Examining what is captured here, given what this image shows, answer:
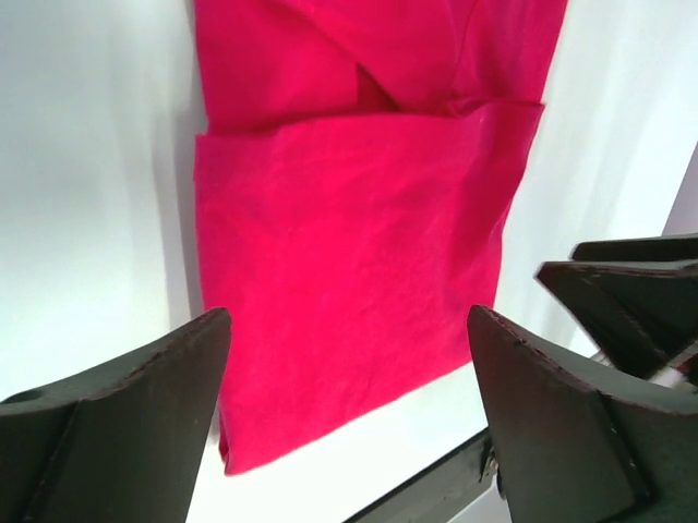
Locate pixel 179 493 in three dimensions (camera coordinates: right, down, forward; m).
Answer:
(-0.043, 0.057, 0.105)

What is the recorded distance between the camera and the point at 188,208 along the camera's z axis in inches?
7.63

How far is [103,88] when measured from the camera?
159mm

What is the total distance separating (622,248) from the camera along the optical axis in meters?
0.265

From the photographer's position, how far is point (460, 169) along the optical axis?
0.917 ft

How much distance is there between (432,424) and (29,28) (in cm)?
40.5

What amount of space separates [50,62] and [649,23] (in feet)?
1.492

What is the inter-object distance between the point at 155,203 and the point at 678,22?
49.9 cm

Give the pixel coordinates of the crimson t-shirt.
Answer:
(349,272)

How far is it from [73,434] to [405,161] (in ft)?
0.700

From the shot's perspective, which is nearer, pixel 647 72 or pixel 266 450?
pixel 266 450

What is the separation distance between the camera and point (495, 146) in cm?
29.5

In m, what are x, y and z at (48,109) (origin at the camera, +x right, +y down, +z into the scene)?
(-0.109, -0.056, 0.152)

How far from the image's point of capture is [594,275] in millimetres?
230

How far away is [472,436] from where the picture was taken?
487 millimetres

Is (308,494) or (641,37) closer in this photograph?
(308,494)

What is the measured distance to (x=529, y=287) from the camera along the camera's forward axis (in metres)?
0.428

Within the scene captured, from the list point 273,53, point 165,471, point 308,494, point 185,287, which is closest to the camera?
point 165,471
